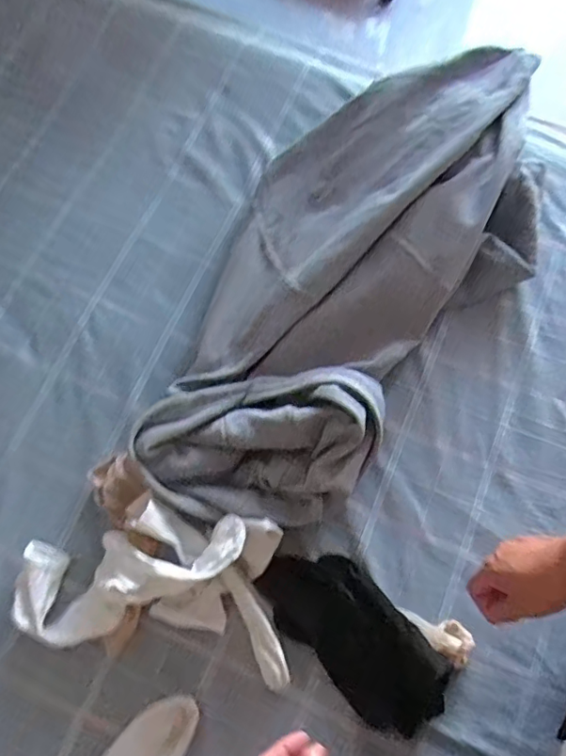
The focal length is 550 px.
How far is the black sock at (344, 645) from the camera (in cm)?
66.1
